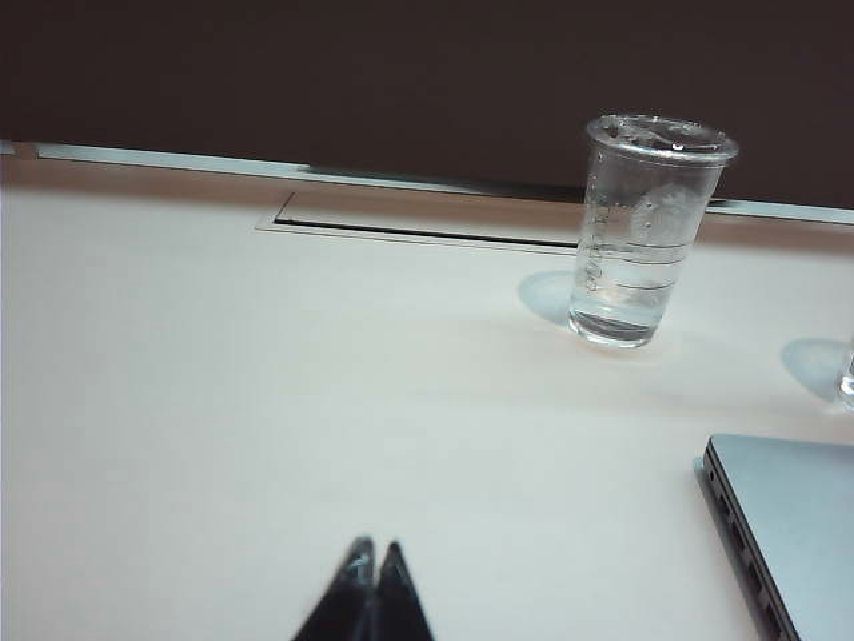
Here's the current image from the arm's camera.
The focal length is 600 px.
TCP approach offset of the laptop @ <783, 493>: 0.161 metres
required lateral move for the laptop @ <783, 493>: right
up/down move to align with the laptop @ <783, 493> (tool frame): down by 0.142 metres
